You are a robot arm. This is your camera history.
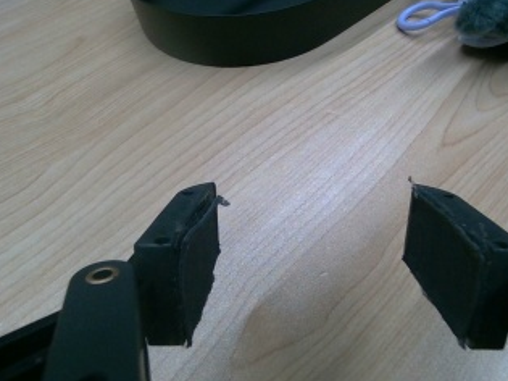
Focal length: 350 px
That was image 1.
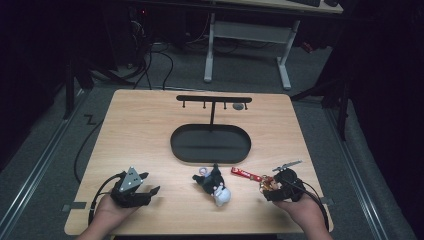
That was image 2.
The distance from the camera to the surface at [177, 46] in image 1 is 0.201 m.
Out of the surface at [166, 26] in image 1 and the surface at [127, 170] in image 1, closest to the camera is the surface at [127, 170] in image 1.
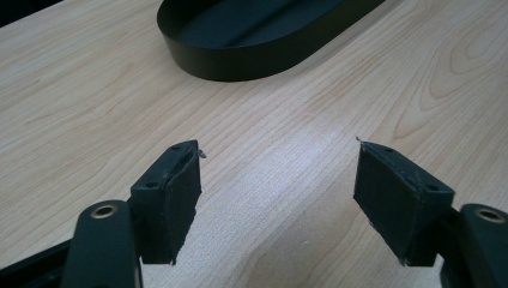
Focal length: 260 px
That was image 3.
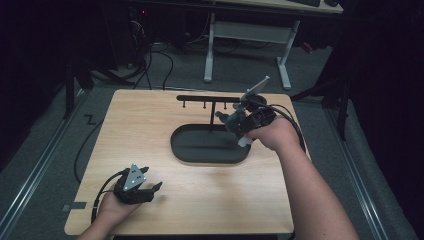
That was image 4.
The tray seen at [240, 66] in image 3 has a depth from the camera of 0.195 m.
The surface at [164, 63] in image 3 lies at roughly 0.235 m from the camera.
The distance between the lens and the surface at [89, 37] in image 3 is 0.283 m.
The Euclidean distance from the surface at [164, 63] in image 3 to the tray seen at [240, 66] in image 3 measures 0.082 m.
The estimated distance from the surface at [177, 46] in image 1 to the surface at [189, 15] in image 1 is 0.023 m.
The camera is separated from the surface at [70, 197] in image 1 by 0.163 m.
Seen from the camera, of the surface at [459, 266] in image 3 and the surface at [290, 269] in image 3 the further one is the surface at [290, 269] in image 3.
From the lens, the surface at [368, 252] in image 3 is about 0.122 m away.
